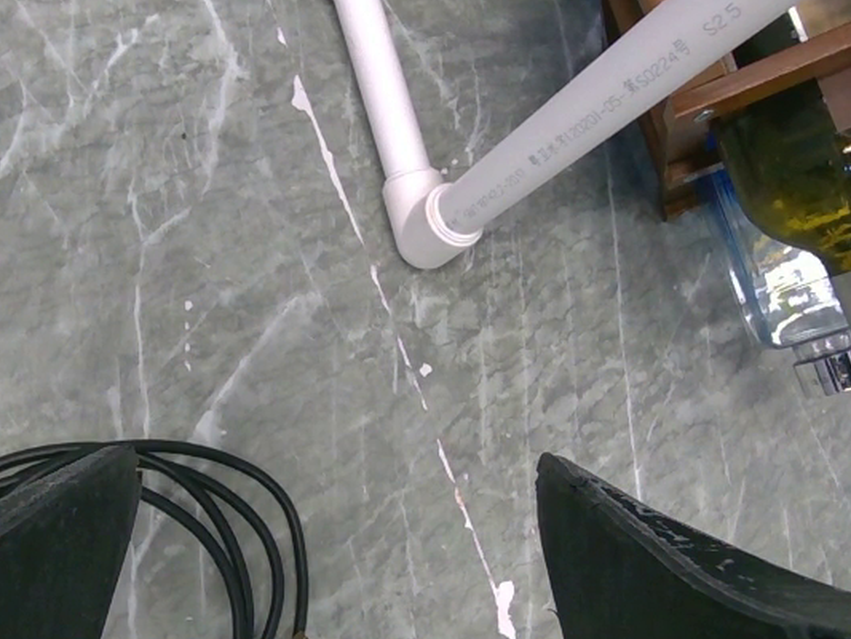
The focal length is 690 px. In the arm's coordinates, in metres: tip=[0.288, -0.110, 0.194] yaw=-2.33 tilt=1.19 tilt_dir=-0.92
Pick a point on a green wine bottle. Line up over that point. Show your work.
Green wine bottle: pixel (829, 149)
Spot straight below the gripper: (204, 521)
Gap right in the picture ≈ 0.210 m
Gap up in the picture ≈ 0.143 m
Picture right, in the arm's axes = (cos(yaw), sin(yaw)) = (cos(-2.33), sin(-2.33)) = (-0.688, -0.725)
Picture up, in the arm's axes = (-sin(yaw), cos(yaw)) = (0.725, -0.688)
Move = gap right * picture right + gap up * picture up = 0.210 * (-0.688, -0.725) + 0.143 * (0.725, -0.688) = (-0.041, -0.251) m
New position = tip + move = (0.288, -0.110) + (-0.041, -0.251) = (0.247, -0.361) m
Distance to move = sqrt((-0.041)^2 + (-0.251)^2) = 0.254 m
Lined up before moving (within 0.02 m)? 0.254 >= 0.02, so no
